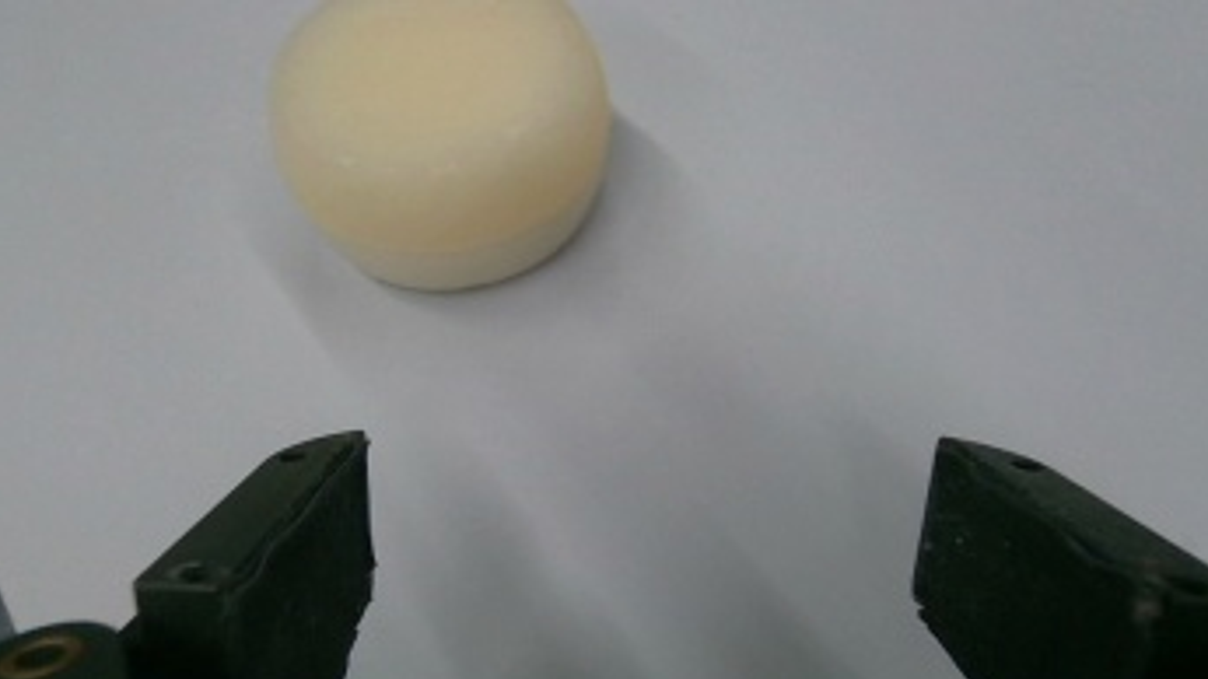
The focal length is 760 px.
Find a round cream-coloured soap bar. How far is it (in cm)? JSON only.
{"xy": [439, 96], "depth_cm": 13.9}
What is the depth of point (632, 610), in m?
0.127
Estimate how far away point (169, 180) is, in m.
0.180
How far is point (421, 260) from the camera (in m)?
0.145
